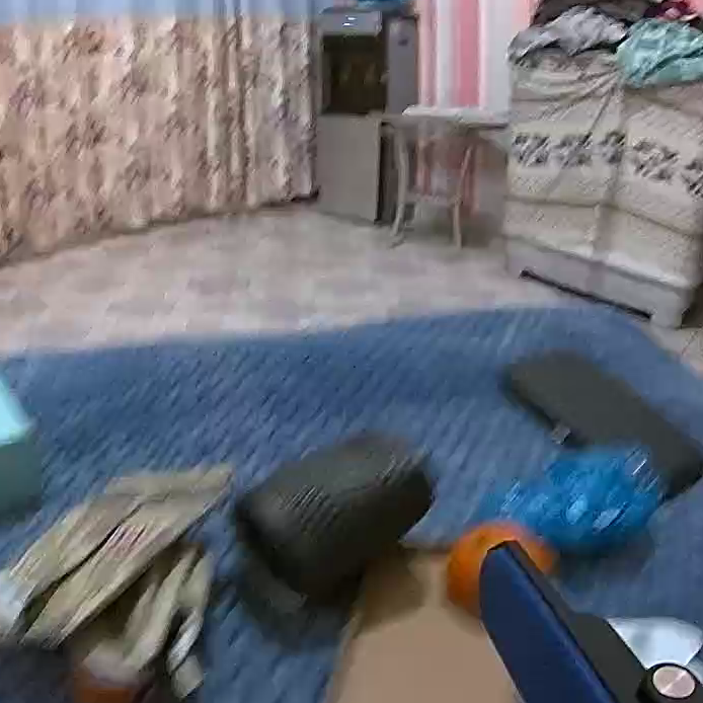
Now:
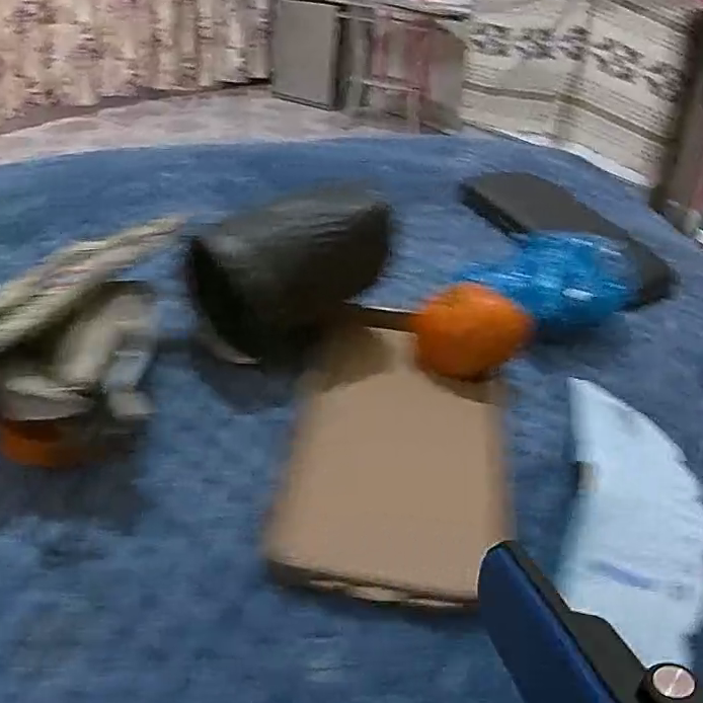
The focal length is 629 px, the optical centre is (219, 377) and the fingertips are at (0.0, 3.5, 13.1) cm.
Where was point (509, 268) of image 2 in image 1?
[539, 495]
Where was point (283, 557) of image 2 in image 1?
out of view
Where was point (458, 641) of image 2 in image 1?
out of view
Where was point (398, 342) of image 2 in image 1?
[432, 576]
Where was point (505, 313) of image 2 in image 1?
[531, 552]
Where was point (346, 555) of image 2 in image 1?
out of view
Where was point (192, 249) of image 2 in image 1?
[251, 505]
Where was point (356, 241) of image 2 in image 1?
[393, 502]
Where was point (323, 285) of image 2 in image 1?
[362, 542]
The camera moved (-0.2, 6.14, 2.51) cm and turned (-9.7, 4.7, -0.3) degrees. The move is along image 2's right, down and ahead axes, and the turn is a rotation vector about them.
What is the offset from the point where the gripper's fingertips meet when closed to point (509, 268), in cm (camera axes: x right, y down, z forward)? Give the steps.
In image 1: (539, 495)
Lens distortion: too large to triangulate
Depth ≈ 27.0 cm
Right of the camera ≈ 13.6 cm
Down from the camera ≈ -5.1 cm
From the fingertips = (right, down, depth) - fingertips = (13.6, -5.1, 27.0) - (0.0, 3.5, 13.1) = (13.6, -8.6, 13.9) cm
If I closed now, would that point be between the fingertips? no
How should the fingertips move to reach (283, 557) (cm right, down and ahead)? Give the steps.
In image 1: out of view, so can't triangulate
Depth ≈ 17.8 cm
Right of the camera ≈ 1.9 cm
Down from the camera ≈ 5.3 cm
From the fingertips = (right, down, depth) - fingertips = (1.9, 5.3, 17.8) - (0.0, 3.5, 13.1) = (1.9, 1.8, 4.7) cm
If I closed now, would that point be between the fingertips? no
